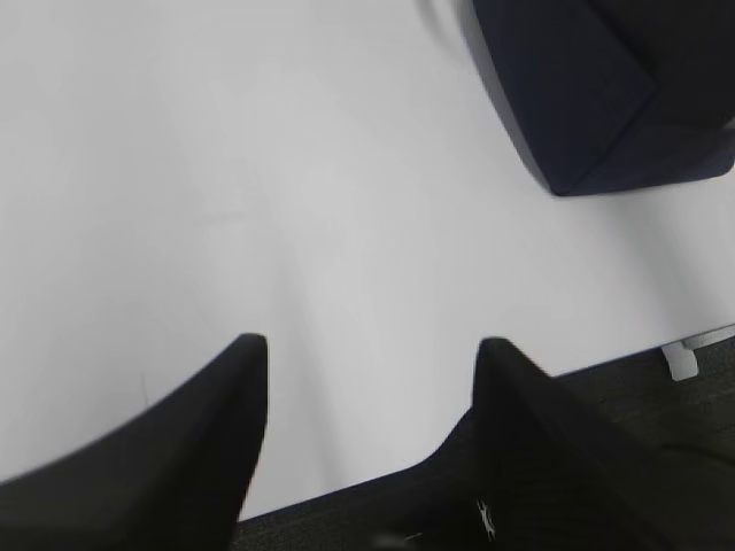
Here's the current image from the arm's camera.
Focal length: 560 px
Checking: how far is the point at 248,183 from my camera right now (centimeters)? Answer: About 38.7 centimeters.
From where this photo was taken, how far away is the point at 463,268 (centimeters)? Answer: Around 37.1 centimeters.
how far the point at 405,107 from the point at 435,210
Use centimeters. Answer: About 8.8 centimeters, straight-line.
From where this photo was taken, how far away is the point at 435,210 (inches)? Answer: Roughly 15.2 inches.
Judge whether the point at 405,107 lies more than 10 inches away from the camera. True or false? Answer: True.
